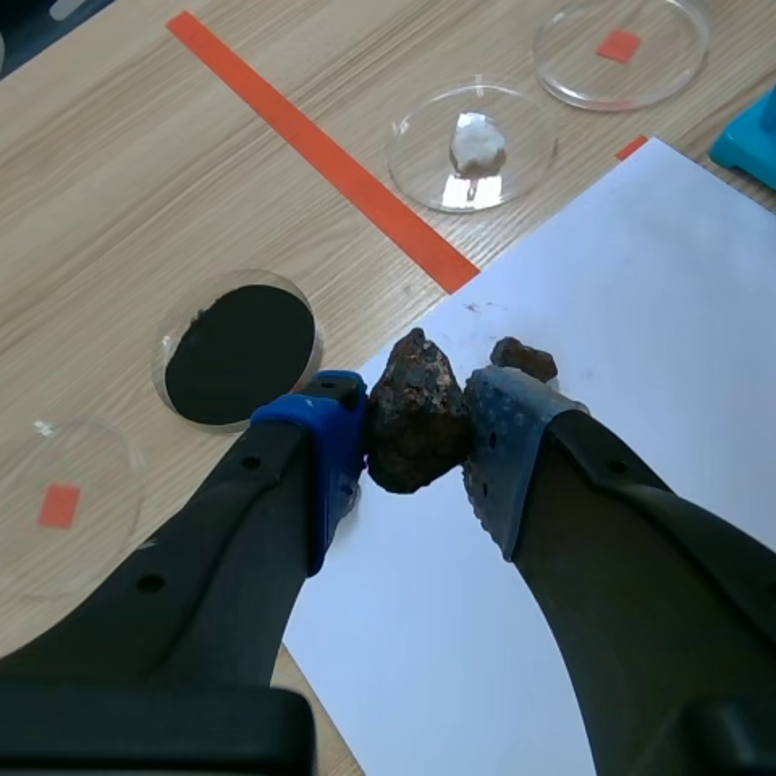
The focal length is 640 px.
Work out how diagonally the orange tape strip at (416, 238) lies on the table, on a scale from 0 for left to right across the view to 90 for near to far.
53 deg.
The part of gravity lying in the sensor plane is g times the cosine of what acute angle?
63 deg.
